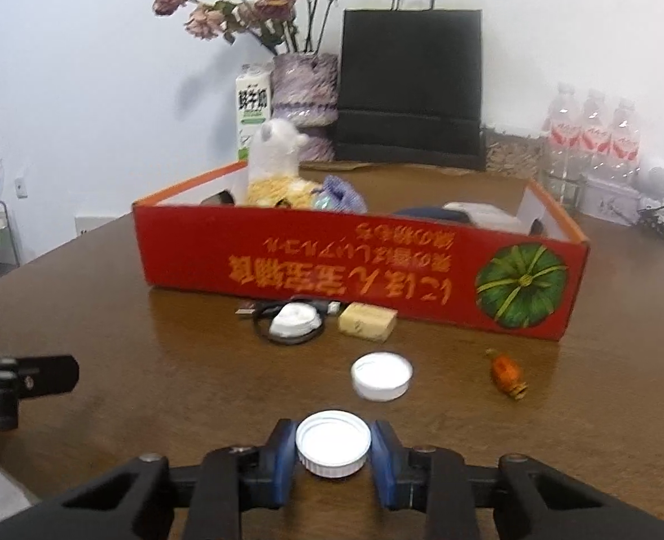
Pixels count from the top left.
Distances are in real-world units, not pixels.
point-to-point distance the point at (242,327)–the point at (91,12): 127.8 centimeters
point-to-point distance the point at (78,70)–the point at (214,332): 126.0 centimeters
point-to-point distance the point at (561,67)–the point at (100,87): 118.8 centimeters
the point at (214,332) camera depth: 26.7 centimeters
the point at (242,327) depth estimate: 27.3 centimeters
